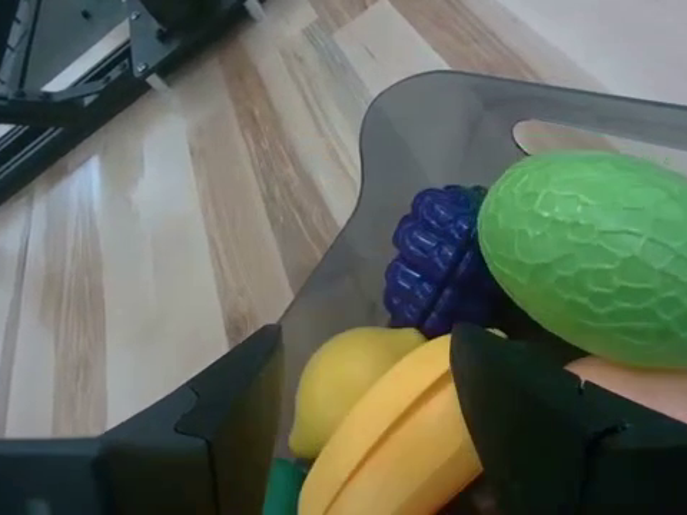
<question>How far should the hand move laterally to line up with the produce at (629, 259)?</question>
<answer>right 5.8 centimeters</answer>
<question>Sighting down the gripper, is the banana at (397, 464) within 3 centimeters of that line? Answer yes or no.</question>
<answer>no</answer>
